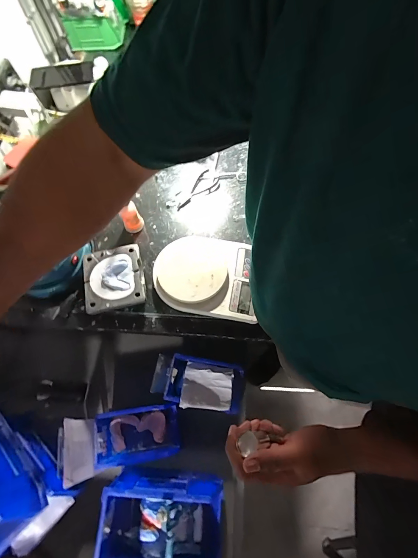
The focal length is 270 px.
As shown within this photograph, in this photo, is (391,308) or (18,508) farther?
(18,508)

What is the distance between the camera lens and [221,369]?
24.21 inches

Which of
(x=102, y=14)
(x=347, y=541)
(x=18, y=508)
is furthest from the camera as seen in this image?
(x=347, y=541)

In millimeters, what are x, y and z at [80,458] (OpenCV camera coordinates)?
(-247, 345, 527)

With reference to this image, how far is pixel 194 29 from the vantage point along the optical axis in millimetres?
164

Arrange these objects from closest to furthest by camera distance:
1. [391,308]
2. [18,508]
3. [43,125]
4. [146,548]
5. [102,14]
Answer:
1. [391,308]
2. [18,508]
3. [146,548]
4. [43,125]
5. [102,14]

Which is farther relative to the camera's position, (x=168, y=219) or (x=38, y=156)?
(x=168, y=219)

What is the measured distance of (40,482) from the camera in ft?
1.652

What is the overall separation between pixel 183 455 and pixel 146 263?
1.441ft

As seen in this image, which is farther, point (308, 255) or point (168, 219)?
point (168, 219)

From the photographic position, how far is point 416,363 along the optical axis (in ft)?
0.887

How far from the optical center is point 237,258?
1.900ft

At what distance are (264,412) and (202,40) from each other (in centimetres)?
139.2

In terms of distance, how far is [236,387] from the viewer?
0.619 meters

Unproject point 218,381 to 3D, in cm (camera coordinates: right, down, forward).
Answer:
(2.2, 22.6, 60.3)

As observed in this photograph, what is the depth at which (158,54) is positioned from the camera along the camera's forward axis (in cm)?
17.7

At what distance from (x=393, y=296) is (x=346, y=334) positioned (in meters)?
0.063

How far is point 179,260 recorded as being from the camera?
579 millimetres

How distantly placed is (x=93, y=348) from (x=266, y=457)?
1.801ft

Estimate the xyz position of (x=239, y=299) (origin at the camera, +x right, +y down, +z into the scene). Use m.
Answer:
(0.061, 0.040, 0.547)

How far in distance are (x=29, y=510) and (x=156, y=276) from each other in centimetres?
44.1

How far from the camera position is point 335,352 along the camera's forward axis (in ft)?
0.999

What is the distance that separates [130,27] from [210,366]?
1.115m
